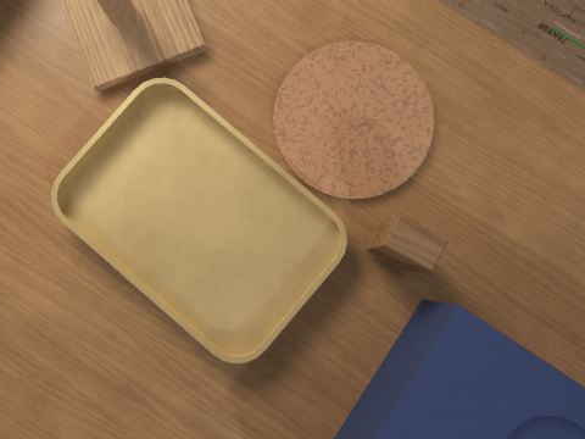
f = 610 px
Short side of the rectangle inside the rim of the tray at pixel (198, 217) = 11cm
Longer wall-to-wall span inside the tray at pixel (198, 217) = 16cm
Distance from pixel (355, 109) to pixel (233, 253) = 12cm
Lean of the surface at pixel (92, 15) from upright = 90 degrees
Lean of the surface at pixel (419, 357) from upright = 1 degree
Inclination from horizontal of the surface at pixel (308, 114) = 0 degrees
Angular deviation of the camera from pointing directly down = 6 degrees
